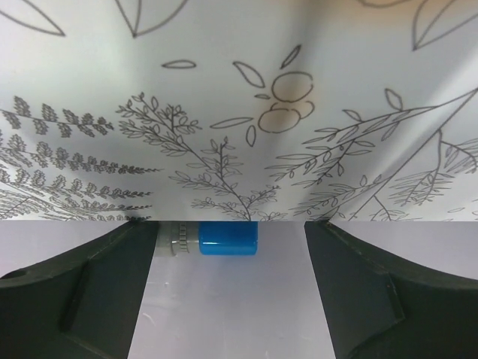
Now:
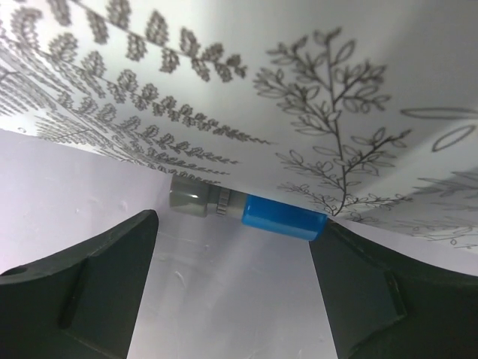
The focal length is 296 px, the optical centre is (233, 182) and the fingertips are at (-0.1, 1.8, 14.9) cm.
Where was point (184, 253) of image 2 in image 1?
[147, 294]
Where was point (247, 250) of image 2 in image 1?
[201, 277]
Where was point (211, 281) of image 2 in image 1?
[176, 312]
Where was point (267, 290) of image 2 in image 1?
[226, 306]
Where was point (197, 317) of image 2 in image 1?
[168, 347]
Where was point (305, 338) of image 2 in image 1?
[267, 340]
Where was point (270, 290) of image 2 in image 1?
[229, 306]
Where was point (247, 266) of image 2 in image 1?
[205, 290]
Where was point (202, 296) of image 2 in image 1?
[171, 328]
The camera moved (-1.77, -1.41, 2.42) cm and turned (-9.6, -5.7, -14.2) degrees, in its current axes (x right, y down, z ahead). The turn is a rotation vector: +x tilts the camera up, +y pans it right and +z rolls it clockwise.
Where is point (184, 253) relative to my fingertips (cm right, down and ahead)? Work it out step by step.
In image 1: (147, 294)
Lens distortion: small
Without the rotation = (147, 294) rotated by (9.6, 5.7, 14.2) degrees = (164, 220)
Shift in y = 220 - 253 = -33 px
Pixels from centre = 220 - 182 = 38 px
Depth = (focal length * move down - pixels from centre * move ahead) / shift = (296 * (-1.41) - 38 * 2.42) / (-33) = (-417.36 - 91.96) / (-33) = -509.32 / (-33) = 15.4 cm
Right of the camera = (x - centre x) * depth / focal length = (184 - 233) * 15.4 / 296 = -2.5 cm
Down from the camera = (y - centre y) * depth / focal length = (253 - 182) * 15.4 / 296 = 3.7 cm
Offset = (right, down, depth) - fingertips = (-2.5, 3.7, 15.4) - (-0.1, 1.8, 14.9) = (-2.4, 1.9, 0.5) cm
If I closed now, would that point be between the fingertips? maybe
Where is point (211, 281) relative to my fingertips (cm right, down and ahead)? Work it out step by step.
In image 1: (176, 312)
Lens distortion: small
Without the rotation = (176, 312) rotated by (9.6, 5.7, 14.2) degrees = (186, 242)
Shift in y = 242 - 281 = -39 px
Pixels from centre = 242 - 182 = 60 px
Depth = (focal length * move down - pixels from centre * move ahead) / shift = (296 * (-1.41) - 60 * 2.42) / (-39) = (-417.36 - 145.2) / (-39) = -562.56 / (-39) = 14.4 cm
Right of the camera = (x - centre x) * depth / focal length = (211 - 233) * 14.4 / 296 = -1.1 cm
Down from the camera = (y - centre y) * depth / focal length = (281 - 182) * 14.4 / 296 = 4.8 cm
Offset = (right, down, depth) - fingertips = (-1.1, 4.8, 14.4) - (-0.1, 1.8, 14.9) = (-1.0, 3.0, -0.5) cm
If I closed now, would that point be between the fingertips? maybe
